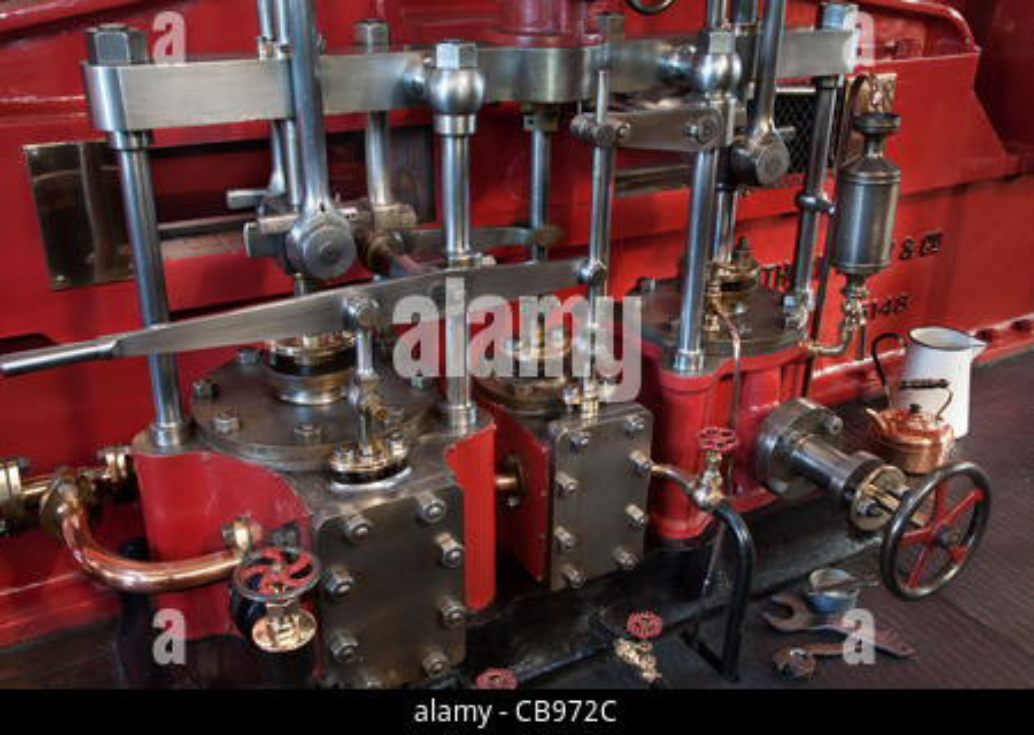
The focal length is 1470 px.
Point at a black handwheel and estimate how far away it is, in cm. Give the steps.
Location: (936, 529)
Endpoints: (894, 593), (975, 465)
Size in the image = sqrt((975 - 894)^2 + (593 - 465)^2) = 151 px
True size ≈ 26.8 cm
Distance from the camera = focal length * true size / size in the image = 1470 * 26.8 / 151 = 260.9 cm
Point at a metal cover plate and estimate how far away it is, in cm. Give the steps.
Location: (598, 490)
Endpoints: (582, 579), (612, 405)
Size in the image = sqrt((612 - 582)^2 + (579 - 405)^2) = 177 px
True size ≈ 30.2 cm
Distance from the camera = focal length * true size / size in the image = 1470 * 30.2 / 177 = 250.8 cm
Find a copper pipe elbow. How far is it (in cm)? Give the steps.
Location: (134, 568)
Endpoints: (63, 534), (226, 579)
Size in the image = sqrt((226 - 63)^2 + (579 - 534)^2) = 169 px
True size ≈ 26.3 cm
Distance from the camera = focal length * true size / size in the image = 1470 * 26.3 / 169 = 228.8 cm
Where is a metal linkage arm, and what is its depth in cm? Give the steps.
Location: (387, 76)
Endpoints: (90, 97), (849, 49)
Size in the image = sqrt((849 - 90)^2 + (97 - 49)^2) = 761 px
True size ≈ 115.4 cm
Distance from the camera = focal length * true size / size in the image = 1470 * 115.4 / 761 = 222.9 cm
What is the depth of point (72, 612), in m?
2.694
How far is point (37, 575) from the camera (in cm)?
266.6
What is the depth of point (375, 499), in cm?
220.9
